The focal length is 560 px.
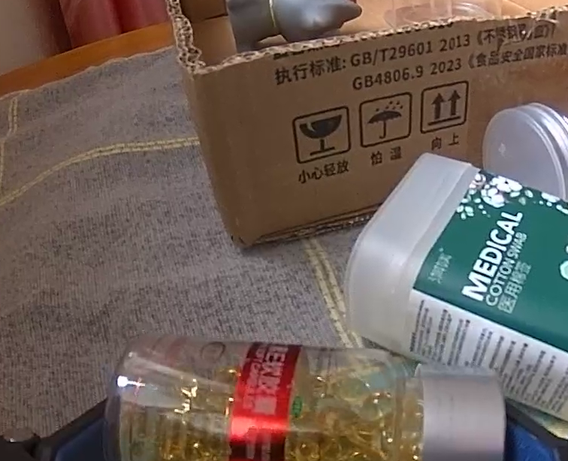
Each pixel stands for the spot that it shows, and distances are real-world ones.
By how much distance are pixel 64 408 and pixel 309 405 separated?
0.324 feet

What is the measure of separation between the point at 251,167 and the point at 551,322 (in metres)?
0.11

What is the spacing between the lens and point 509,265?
14.3 cm

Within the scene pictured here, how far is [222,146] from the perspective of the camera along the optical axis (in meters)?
0.18

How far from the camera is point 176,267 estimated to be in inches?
8.46

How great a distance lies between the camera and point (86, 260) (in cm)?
22.2

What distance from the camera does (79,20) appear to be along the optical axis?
62.5cm

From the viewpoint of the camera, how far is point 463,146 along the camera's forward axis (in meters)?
0.21

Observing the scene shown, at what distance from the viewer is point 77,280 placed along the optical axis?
0.21 m

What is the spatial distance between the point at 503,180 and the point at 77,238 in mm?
173

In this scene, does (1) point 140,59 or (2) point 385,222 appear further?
(1) point 140,59

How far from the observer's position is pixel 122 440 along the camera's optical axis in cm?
11.3

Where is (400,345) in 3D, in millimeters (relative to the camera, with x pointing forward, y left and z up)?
(160, -34, -34)

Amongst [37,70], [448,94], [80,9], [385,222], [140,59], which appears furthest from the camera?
[80,9]

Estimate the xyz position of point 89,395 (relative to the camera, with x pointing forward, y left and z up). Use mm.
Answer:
(174, 66, -54)

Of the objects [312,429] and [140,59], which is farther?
[140,59]

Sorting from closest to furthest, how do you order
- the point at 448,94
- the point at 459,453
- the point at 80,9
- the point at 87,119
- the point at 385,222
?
the point at 459,453 → the point at 385,222 → the point at 448,94 → the point at 87,119 → the point at 80,9

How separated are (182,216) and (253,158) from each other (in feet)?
0.19

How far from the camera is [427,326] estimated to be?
148 millimetres

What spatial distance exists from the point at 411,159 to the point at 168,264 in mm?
102

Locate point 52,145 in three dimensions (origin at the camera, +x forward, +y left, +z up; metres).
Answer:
(0.297, 0.131, 0.050)

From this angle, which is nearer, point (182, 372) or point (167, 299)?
point (182, 372)
